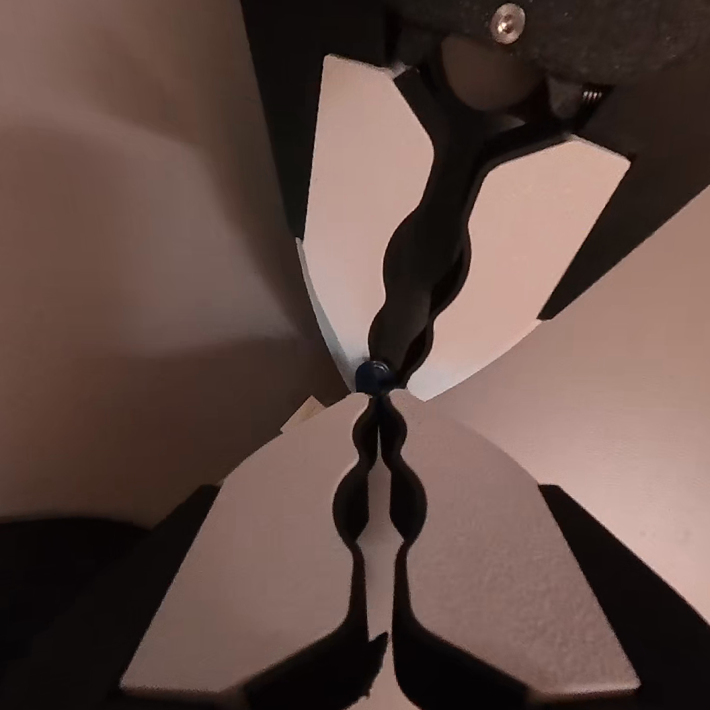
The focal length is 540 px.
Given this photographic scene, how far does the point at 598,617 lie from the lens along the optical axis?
0.217 feet

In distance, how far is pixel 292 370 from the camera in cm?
19.1

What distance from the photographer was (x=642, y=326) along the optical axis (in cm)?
18.8

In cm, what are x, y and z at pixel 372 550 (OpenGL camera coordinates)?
(0.6, -7.1, -18.6)

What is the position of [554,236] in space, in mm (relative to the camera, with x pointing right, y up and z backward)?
(45, 25, -124)

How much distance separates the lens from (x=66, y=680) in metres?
0.06

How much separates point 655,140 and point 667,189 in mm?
10

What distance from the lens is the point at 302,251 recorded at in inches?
5.59

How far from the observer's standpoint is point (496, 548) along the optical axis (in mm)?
78

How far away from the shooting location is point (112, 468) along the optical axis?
7.50 inches

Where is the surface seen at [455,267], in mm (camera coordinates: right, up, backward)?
(26, 21, -144)

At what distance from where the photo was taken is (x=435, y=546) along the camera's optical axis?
7.9cm

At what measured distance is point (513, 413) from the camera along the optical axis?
0.19m
